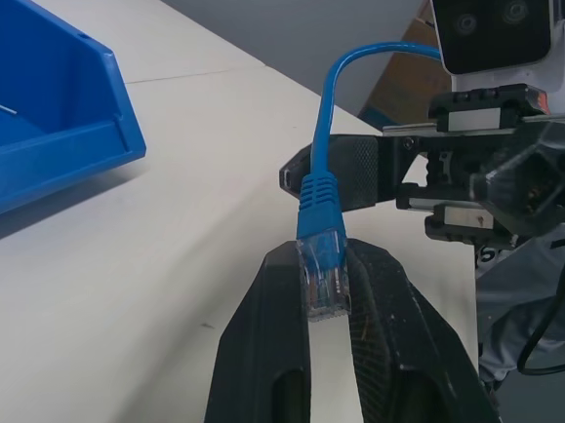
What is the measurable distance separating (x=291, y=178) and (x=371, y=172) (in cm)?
5.5

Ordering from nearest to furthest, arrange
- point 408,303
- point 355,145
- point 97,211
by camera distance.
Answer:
1. point 408,303
2. point 355,145
3. point 97,211

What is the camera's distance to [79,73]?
0.233 m

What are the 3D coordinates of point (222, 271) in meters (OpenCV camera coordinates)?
(-0.037, 0.037, 0.238)

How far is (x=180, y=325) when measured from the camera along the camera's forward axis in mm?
198

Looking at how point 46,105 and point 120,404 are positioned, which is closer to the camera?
point 120,404

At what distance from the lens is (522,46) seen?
144mm

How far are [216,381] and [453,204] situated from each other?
12.7 cm

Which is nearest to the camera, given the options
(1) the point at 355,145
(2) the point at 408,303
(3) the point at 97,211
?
(2) the point at 408,303

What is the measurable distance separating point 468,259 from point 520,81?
0.271 metres

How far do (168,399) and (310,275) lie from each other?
0.378 ft

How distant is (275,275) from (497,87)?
13.5 centimetres

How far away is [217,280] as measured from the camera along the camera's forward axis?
0.757 ft

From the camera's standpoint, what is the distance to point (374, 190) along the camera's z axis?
0.170 m

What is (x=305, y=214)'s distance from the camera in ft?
0.327

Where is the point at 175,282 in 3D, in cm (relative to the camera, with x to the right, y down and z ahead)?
(-6.0, 4.0, 21.8)

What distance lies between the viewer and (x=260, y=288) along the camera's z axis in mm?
75

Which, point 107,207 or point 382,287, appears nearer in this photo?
point 382,287

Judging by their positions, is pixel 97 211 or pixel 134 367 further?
pixel 97 211

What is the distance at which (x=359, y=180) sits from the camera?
0.162 metres

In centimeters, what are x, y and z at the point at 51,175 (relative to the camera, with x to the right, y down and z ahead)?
(-11.7, -1.8, 19.6)

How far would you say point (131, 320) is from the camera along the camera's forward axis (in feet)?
0.621
